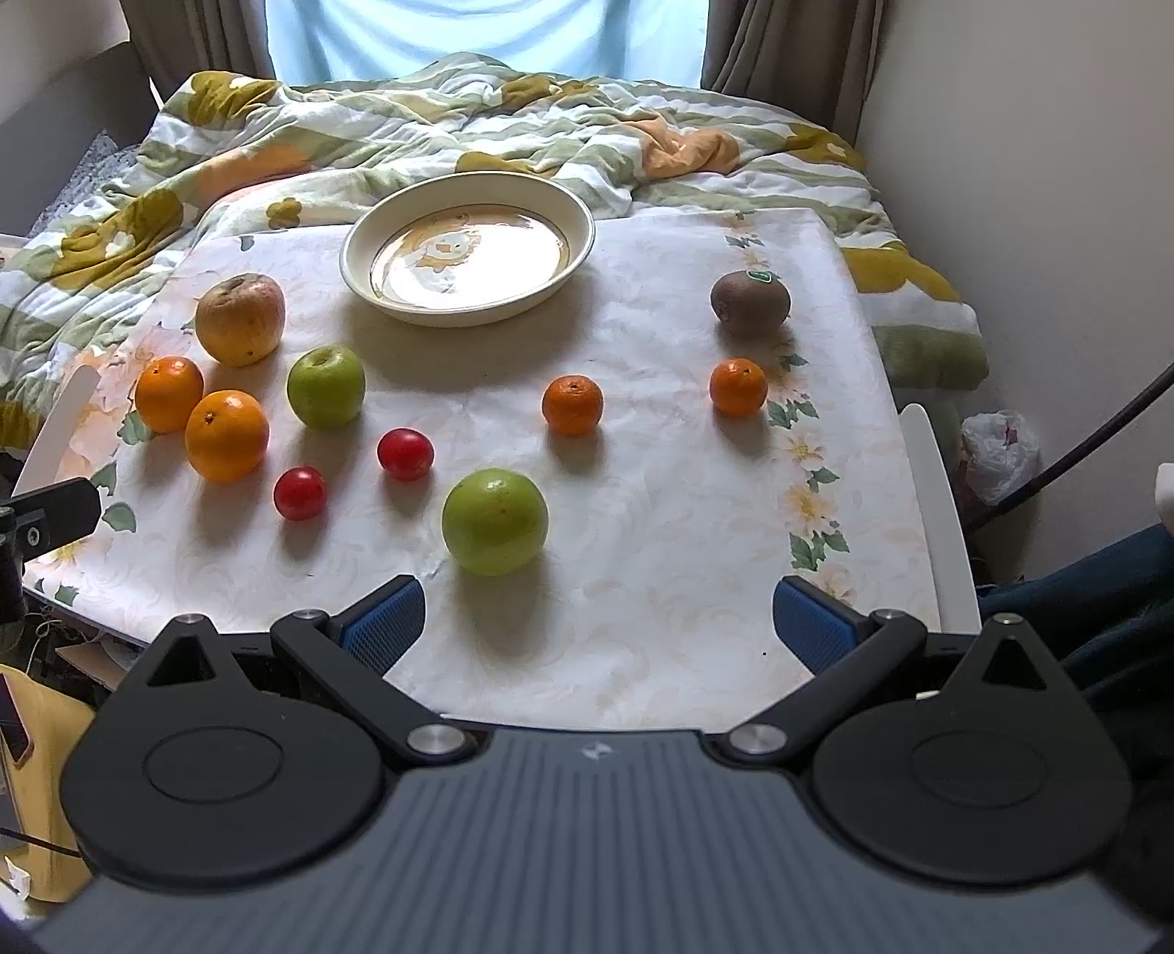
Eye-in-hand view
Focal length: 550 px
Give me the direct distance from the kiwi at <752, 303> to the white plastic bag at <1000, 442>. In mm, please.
615 mm

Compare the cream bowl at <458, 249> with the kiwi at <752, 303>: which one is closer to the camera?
the kiwi

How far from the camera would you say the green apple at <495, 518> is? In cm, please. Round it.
25 cm

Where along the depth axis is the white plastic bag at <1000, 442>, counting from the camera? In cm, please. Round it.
68 cm

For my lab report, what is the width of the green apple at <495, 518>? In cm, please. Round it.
5 cm

